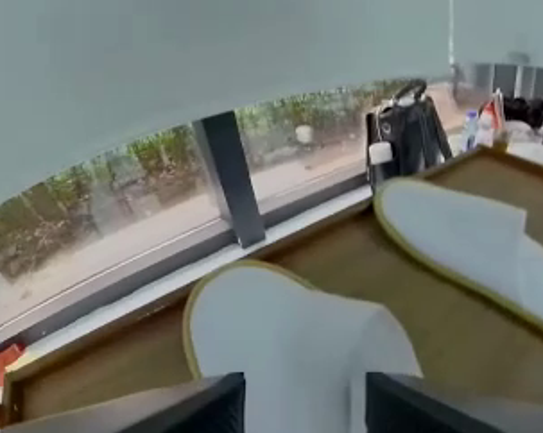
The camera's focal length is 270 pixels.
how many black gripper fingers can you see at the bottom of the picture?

two fingers

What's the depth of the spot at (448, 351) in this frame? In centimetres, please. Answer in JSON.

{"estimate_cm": 14.3}

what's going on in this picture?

a gripper is reaching over a brown surface with white slipper-like items on it, next to a window with plants outside and a black bag-like object further back.

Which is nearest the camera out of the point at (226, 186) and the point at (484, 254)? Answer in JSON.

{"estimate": "point at (484, 254)"}

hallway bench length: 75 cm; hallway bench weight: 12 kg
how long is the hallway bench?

the hallway bench is 75 cm long.

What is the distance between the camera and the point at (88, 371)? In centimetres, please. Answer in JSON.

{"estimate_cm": 17.2}

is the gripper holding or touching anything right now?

it's hard to tell, but there's a white slipper-like thing right between its open fingers.

